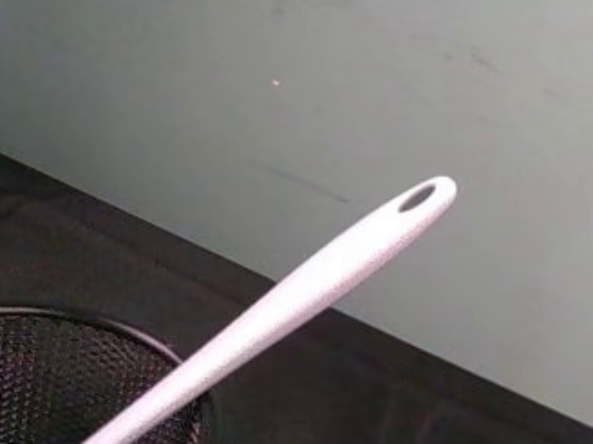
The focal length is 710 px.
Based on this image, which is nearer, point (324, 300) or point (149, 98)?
point (324, 300)

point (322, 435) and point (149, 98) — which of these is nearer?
point (322, 435)

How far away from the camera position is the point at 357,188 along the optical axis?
75.3cm

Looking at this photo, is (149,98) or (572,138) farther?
(149,98)

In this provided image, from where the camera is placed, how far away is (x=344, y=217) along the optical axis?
768 millimetres

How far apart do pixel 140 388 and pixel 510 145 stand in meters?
0.535

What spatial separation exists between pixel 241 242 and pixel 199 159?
0.104 m

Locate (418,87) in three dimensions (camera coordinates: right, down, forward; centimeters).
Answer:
(12.0, -13.1, 69.6)

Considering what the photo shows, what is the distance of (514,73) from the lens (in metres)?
0.654

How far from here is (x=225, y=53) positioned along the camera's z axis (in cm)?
77.0

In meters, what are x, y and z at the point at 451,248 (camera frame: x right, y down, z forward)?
(0.161, 0.027, 0.730)

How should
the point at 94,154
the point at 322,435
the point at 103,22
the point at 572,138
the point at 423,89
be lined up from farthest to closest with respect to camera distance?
the point at 94,154 > the point at 103,22 > the point at 423,89 > the point at 572,138 > the point at 322,435

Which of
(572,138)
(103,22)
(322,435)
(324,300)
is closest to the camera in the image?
(324,300)

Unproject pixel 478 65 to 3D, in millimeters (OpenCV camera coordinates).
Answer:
(171, -147, 667)

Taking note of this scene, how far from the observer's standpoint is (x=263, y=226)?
814 mm

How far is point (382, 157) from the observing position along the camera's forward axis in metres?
0.732

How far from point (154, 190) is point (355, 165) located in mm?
253

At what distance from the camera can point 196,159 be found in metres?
0.823

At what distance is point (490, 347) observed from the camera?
2.442 feet

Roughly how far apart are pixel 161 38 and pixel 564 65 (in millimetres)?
420

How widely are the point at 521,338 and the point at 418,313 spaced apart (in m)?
0.114

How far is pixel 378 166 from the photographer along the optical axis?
736 millimetres

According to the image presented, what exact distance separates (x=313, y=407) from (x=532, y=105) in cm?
41.8
